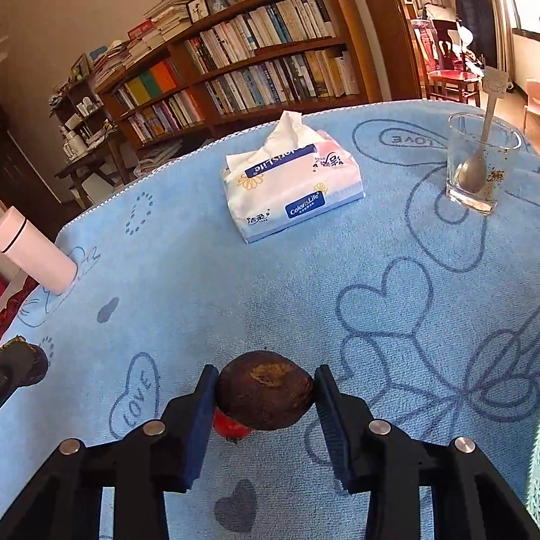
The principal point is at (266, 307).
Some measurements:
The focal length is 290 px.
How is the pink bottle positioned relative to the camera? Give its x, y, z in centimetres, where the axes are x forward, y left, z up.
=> (31.6, 33.9, 7.3)
